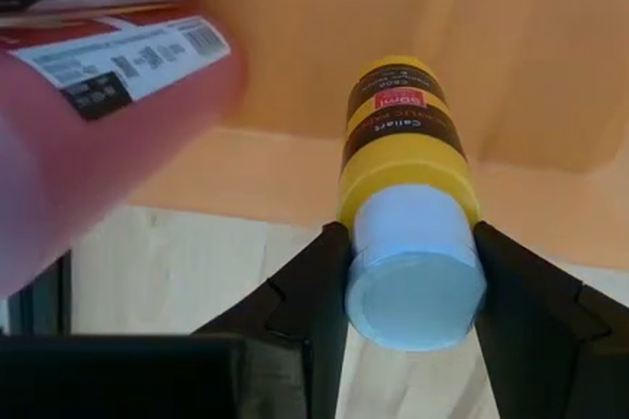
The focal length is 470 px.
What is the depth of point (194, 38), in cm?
16.2
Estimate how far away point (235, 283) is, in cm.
24.4
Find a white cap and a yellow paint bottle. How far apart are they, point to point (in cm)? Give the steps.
White cap: pixel (415, 289), depth ~ 8.7 cm
Yellow paint bottle: pixel (409, 215), depth ~ 9.3 cm
Offset in the image plane ~ 1.3 cm
Depth offset = 9.3 - 8.7 = 0.6 cm
Straight-line distance = sqrt(offset in the image plane**2 + depth offset**2) = sqrt(1.3**2 + 0.6**2) = 1.4 cm
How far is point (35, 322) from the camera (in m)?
0.246
